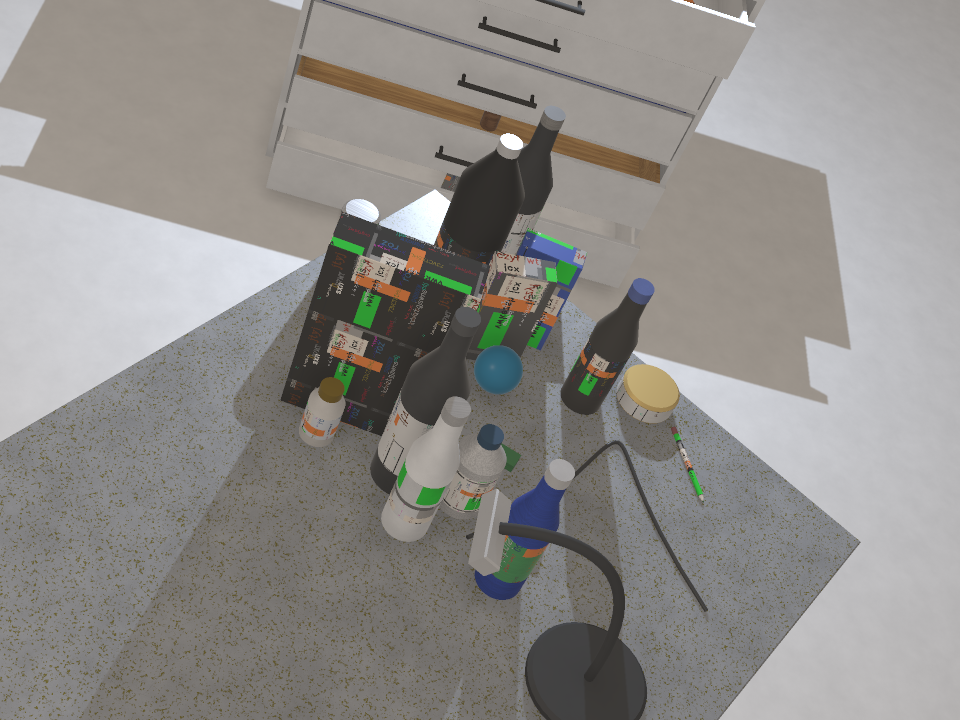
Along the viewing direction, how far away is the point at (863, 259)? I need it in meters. 3.4 m
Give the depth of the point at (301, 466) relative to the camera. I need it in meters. 1.7 m
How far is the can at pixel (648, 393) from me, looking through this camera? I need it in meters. 1.9 m
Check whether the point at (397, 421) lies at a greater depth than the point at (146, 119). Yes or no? no
